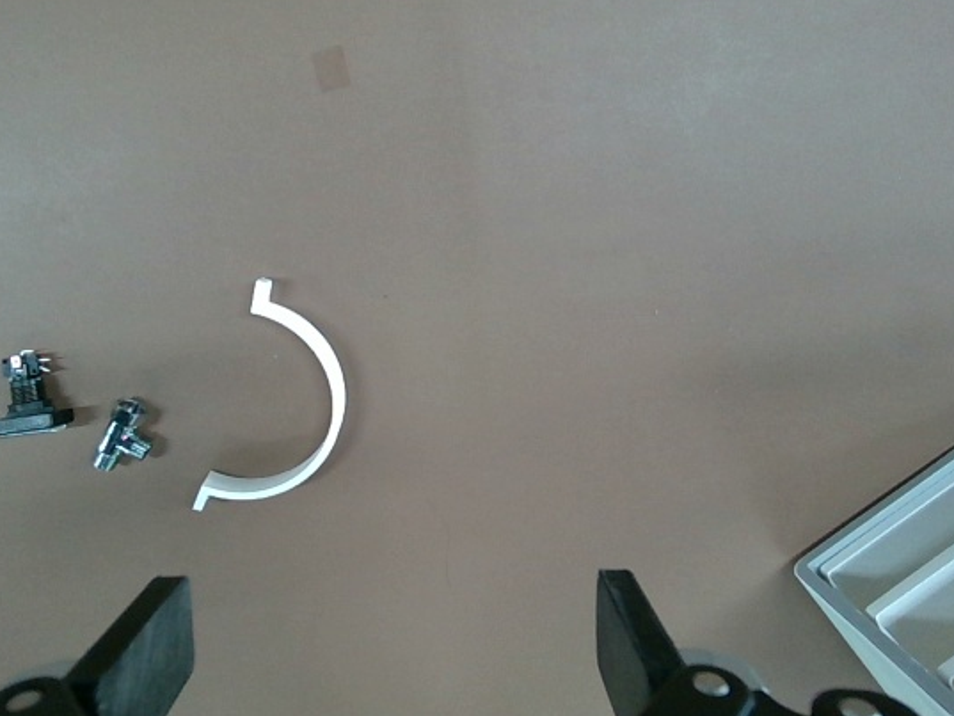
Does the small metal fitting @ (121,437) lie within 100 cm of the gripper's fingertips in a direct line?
yes
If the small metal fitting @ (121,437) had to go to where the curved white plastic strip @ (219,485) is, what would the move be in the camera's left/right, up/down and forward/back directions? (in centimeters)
7.4 cm to the right; 4.0 cm down; 1.0 cm forward
